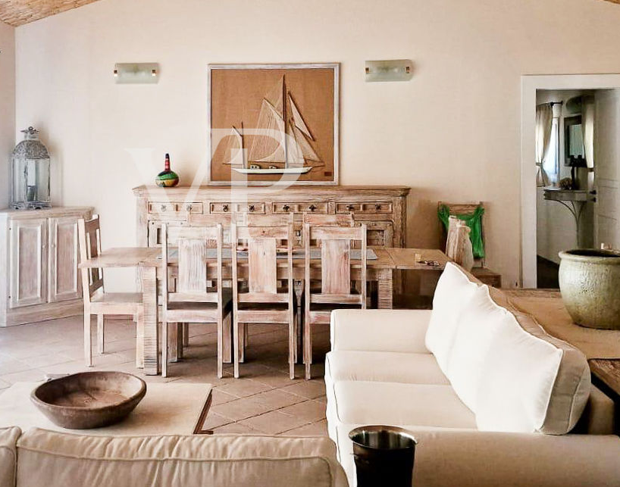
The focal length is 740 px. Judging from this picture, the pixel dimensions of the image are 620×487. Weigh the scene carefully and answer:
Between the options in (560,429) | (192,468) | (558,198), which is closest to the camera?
(192,468)

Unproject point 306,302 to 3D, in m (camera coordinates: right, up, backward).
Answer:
(-0.03, -0.38, -4.89)

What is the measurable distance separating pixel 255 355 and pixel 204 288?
90 centimetres

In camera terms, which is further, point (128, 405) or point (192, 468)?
point (128, 405)

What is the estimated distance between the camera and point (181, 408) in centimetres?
277

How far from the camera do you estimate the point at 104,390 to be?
9.12 ft

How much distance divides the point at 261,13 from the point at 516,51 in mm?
2320

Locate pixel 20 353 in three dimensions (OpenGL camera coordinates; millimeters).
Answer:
(-2126, -814, -5281)

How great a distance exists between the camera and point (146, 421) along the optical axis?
2.60 meters

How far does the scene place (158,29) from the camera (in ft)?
21.8

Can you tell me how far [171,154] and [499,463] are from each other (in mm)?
5153

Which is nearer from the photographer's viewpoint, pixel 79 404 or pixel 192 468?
pixel 192 468

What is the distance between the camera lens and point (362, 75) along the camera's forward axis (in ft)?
22.2

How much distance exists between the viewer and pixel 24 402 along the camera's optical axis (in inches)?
110

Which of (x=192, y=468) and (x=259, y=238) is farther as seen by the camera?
(x=259, y=238)

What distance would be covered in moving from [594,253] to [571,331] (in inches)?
12.7

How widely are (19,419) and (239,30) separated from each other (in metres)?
4.88

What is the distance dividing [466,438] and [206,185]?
4.90 metres

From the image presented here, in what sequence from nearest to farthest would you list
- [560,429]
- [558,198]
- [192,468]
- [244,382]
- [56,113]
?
[192,468]
[560,429]
[244,382]
[56,113]
[558,198]

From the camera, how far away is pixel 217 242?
4683mm

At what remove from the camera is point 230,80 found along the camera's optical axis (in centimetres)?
671

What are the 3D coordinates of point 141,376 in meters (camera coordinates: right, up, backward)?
(-1.11, -0.87, -4.80)

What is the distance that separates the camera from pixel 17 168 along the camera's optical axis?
654 cm
